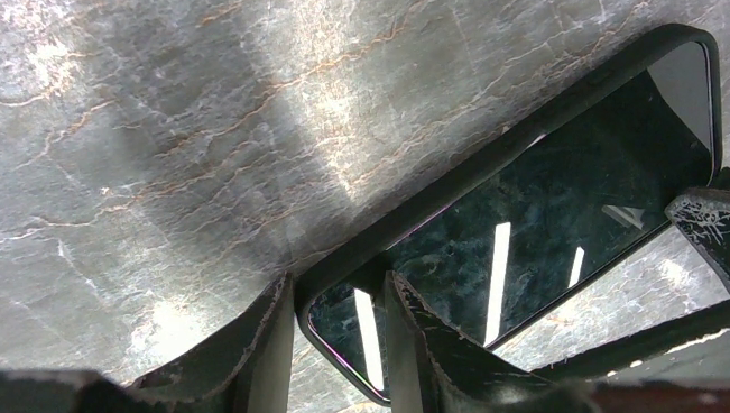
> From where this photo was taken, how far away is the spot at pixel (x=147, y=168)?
Depth: 118 mm.
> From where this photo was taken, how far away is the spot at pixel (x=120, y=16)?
Depth: 101 mm.
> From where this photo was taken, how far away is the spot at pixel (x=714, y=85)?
Depth: 158 mm.
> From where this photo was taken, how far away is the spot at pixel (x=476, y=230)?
Depth: 154 mm.
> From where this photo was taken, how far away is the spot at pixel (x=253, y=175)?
Depth: 129 mm.
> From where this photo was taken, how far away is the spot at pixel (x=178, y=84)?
Depth: 112 mm.
